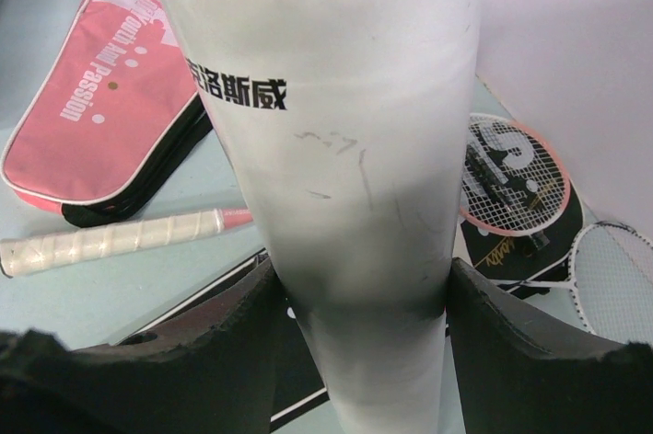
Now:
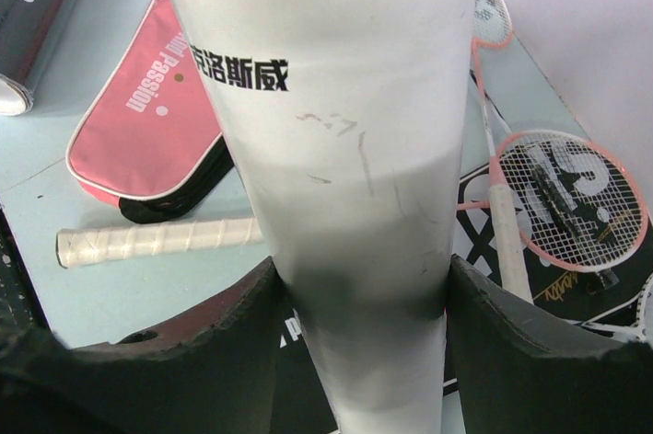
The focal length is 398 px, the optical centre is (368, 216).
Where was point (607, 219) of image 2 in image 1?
[535, 188]
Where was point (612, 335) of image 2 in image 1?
[548, 290]
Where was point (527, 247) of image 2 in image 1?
[466, 220]
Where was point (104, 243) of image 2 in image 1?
[50, 248]
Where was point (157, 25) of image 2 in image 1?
[86, 36]
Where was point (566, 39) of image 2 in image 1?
[484, 31]
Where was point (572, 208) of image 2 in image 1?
[503, 181]
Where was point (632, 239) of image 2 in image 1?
[557, 204]
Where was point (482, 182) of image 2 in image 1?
hidden
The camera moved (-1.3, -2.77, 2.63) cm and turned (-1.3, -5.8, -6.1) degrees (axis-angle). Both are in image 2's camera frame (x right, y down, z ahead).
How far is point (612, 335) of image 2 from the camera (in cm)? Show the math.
Same point in image 1: (548, 290)
Lens distortion: small
Without the rotation = (548, 290) rotated by (1.3, 5.8, 6.1) degrees = (589, 306)
Disparity in y = 306 - 335 = -29 px
Pixels from centre = 306 - 216 = 90 px
Depth = (focal length * move down - pixels from centre * move ahead) / disparity = (398 * (-2.77) - 90 * 2.63) / (-29) = (-1102.46 - 236.7) / (-29) = -1339.16 / (-29) = 46.2 cm
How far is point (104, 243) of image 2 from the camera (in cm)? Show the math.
Same point in image 1: (50, 248)
Lens distortion: small
Without the rotation = (50, 248) rotated by (1.3, 5.8, 6.1) degrees = (110, 208)
Disparity in y = 208 - 243 = -35 px
Pixels from centre = 208 - 216 = -8 px
Depth = (focal length * move down - pixels from centre * move ahead) / disparity = (398 * (-2.77) - (-8) * 2.63) / (-35) = (-1102.46 - (-21.04)) / (-35) = -1081.42 / (-35) = 30.9 cm
